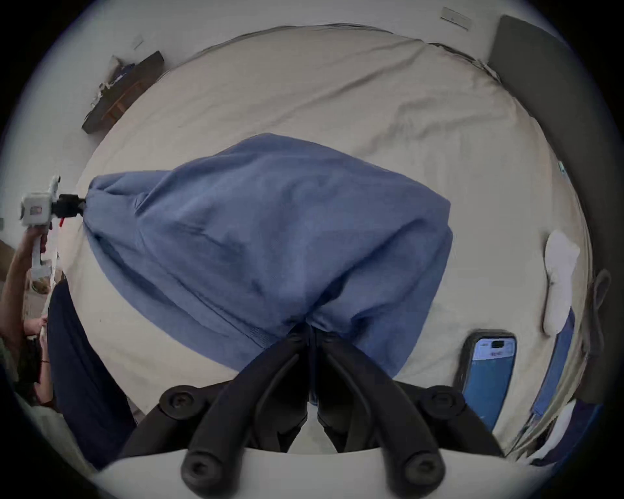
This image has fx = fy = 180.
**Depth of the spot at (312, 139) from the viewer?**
15.6 centimetres

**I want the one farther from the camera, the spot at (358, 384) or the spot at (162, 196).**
The spot at (162, 196)

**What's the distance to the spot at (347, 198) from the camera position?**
12.6 centimetres

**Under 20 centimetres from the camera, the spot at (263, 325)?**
Yep

